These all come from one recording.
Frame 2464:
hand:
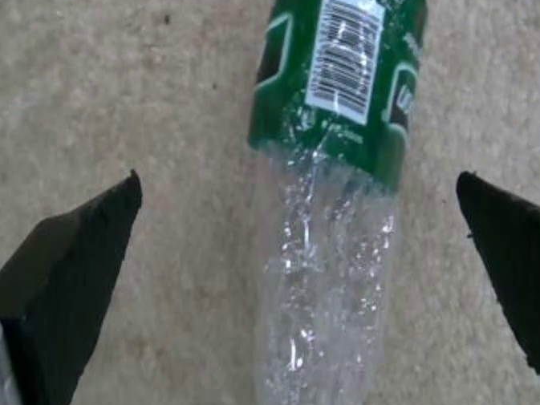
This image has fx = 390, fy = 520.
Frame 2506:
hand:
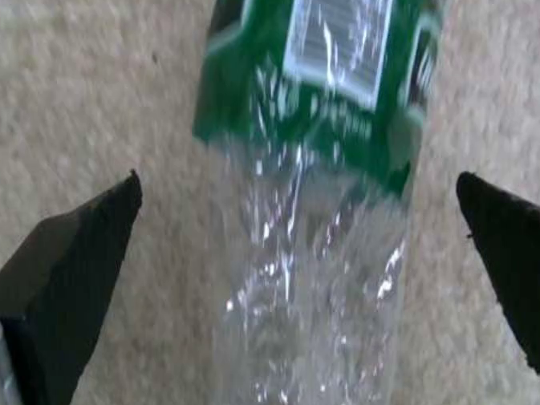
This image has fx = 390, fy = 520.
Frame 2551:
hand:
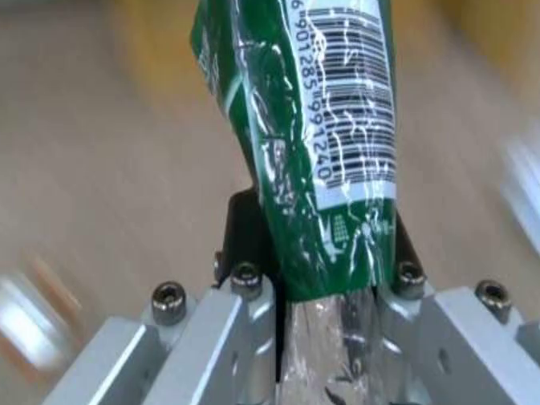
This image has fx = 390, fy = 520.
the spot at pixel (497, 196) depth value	54.5 centimeters
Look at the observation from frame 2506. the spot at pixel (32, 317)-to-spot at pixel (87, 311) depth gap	2.2 centimeters
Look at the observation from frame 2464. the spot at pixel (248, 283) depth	16.7 centimeters
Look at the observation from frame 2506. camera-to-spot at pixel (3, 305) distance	6.8 centimeters
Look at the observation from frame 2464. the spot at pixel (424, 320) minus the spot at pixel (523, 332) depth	7.2 centimeters
